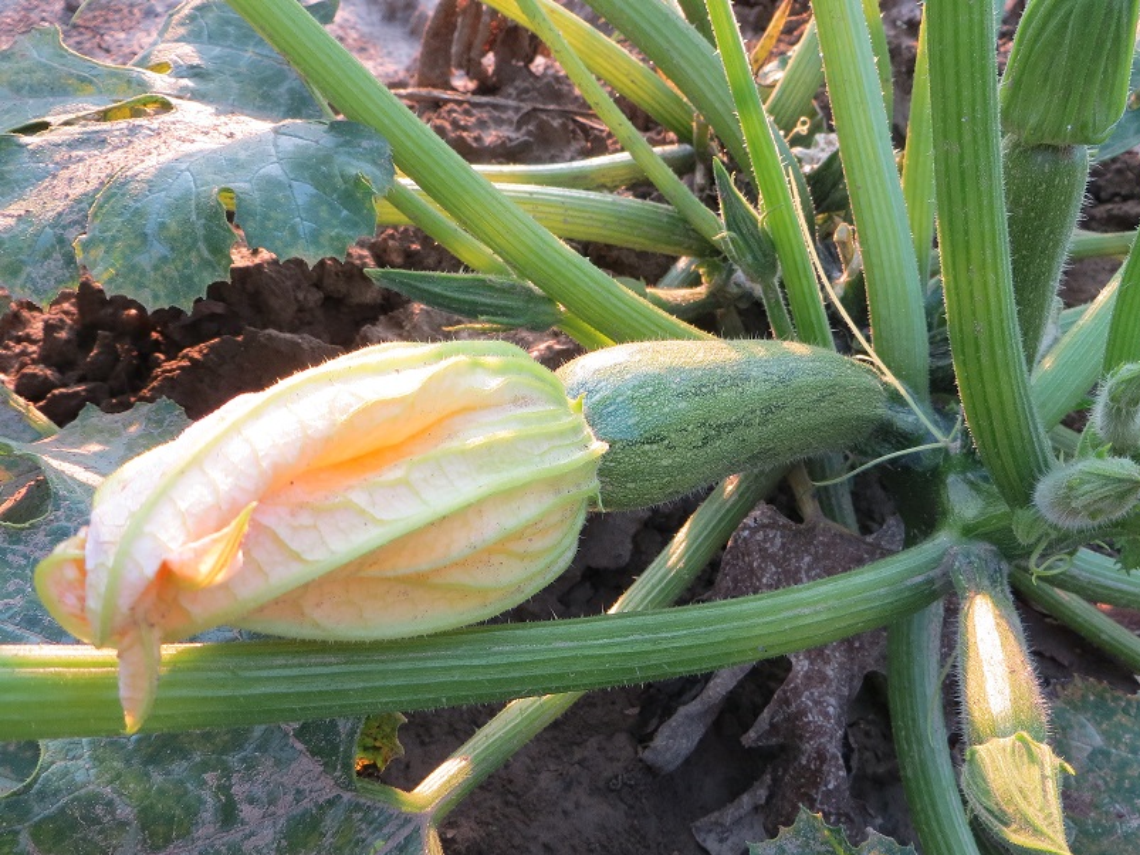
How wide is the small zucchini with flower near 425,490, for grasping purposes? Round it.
Around 2 in

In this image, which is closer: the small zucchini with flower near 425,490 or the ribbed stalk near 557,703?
The small zucchini with flower

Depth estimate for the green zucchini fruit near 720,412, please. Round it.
Around 15 in

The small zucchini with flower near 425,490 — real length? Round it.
Around 6 in

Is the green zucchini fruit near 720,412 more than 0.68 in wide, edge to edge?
Yep

